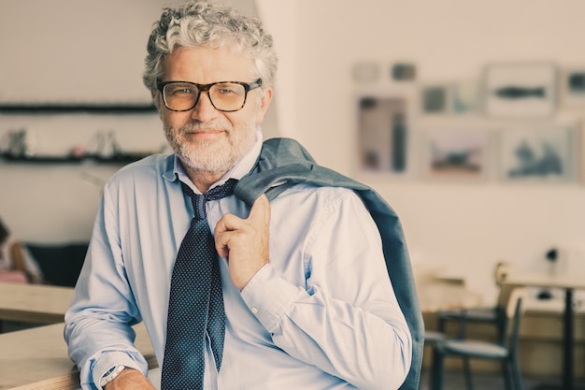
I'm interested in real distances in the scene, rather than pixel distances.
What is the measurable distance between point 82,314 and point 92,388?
19 cm

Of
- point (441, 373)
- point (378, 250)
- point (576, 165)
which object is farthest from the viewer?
point (576, 165)

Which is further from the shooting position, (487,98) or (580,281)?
(487,98)

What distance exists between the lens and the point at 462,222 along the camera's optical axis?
22.7 ft

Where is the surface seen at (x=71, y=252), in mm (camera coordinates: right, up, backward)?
(-1985, -520, -7066)

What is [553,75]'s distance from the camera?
22.0 feet

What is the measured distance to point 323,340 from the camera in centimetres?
151

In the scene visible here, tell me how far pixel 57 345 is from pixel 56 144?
5.74 meters

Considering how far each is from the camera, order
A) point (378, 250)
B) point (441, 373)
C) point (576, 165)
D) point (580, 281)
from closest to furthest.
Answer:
point (378, 250) < point (441, 373) < point (580, 281) < point (576, 165)

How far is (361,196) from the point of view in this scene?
68.1 inches

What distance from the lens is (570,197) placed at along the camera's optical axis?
670cm

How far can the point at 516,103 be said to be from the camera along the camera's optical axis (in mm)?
6793

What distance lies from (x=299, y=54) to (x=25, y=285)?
4.58m

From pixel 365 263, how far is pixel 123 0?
19.7 ft

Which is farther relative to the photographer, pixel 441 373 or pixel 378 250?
pixel 441 373

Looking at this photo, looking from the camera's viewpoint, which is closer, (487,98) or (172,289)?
(172,289)

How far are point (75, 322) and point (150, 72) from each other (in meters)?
0.59

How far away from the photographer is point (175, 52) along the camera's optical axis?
169cm

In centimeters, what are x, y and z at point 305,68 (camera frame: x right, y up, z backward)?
(12, 117, -732)

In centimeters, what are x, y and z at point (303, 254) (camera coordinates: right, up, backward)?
(2, -12, -162)

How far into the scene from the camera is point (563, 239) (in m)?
6.70

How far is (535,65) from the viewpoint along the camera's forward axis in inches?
265

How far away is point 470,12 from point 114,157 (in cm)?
343
